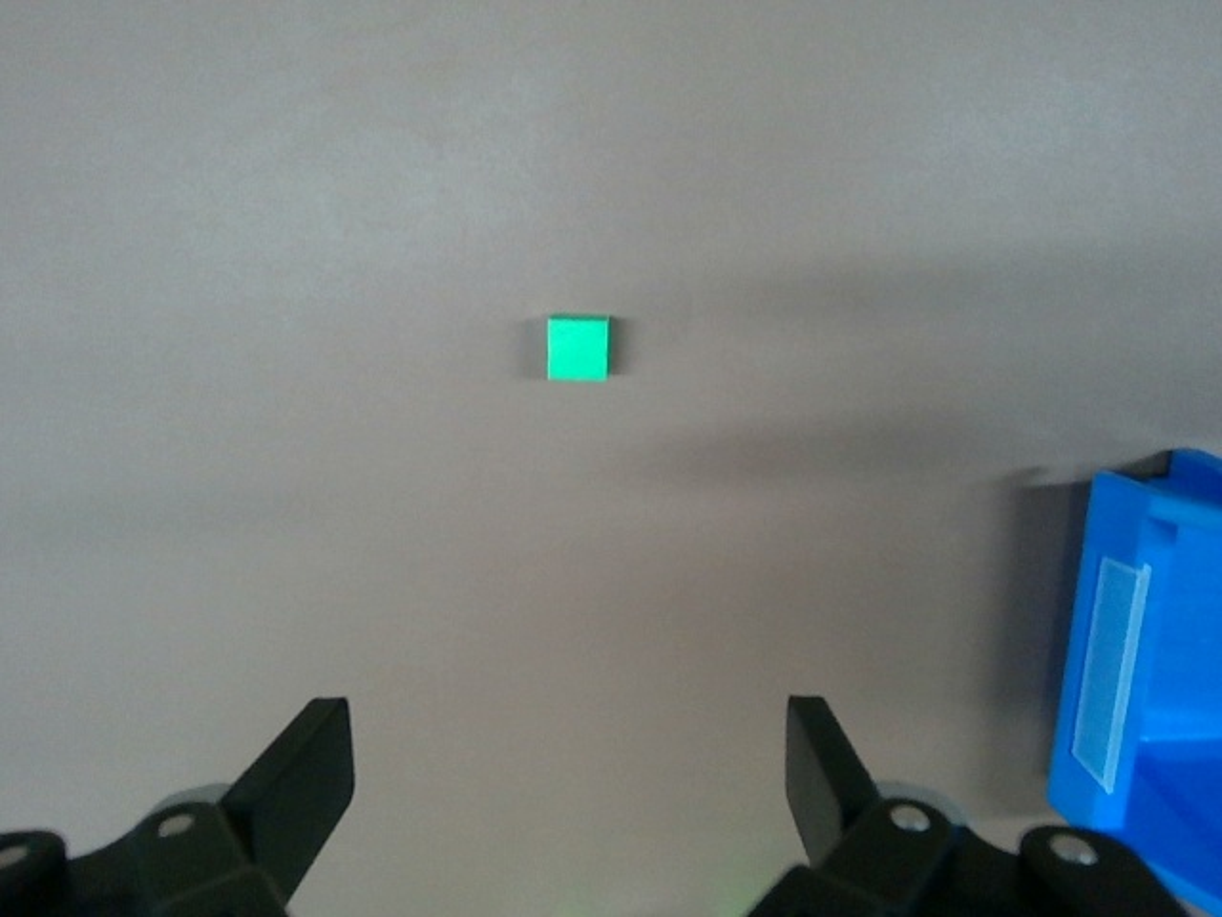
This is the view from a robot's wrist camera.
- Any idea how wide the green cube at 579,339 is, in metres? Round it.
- Roughly 0.03m
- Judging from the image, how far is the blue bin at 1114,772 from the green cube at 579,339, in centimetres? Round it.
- Roughly 43cm
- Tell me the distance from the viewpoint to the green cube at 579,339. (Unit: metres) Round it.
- Roughly 0.44m
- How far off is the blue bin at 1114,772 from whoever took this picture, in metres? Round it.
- Roughly 0.46m
